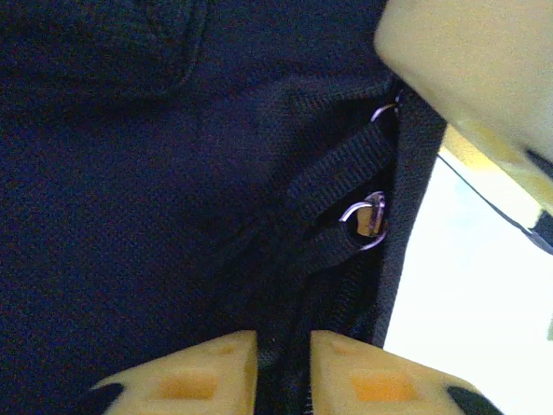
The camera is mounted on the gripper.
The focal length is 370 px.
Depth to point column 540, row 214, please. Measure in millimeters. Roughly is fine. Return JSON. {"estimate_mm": 96}
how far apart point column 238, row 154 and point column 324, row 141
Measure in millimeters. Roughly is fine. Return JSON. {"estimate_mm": 23}
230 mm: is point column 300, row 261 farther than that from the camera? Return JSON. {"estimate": false}
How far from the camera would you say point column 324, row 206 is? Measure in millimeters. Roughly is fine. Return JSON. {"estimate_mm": 89}
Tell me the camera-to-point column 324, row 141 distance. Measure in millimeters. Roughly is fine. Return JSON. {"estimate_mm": 94}
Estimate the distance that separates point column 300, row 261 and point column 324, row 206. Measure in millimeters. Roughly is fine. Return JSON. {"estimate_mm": 16}
